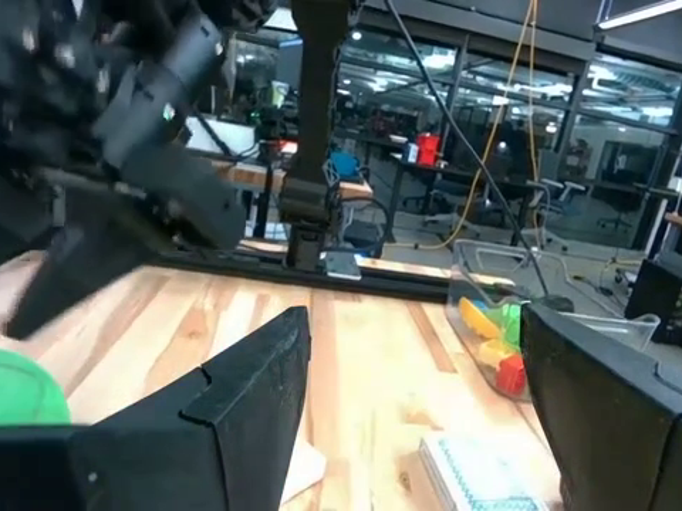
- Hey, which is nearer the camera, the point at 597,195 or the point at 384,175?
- The point at 384,175
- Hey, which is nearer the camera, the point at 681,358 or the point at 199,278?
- The point at 199,278
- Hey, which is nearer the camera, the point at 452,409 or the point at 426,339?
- The point at 452,409
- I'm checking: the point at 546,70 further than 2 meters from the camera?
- Yep
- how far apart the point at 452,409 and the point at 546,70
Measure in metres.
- 4.76 meters
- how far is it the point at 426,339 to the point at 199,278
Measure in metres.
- 0.32 meters
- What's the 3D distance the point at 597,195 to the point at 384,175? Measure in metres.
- 2.47 meters
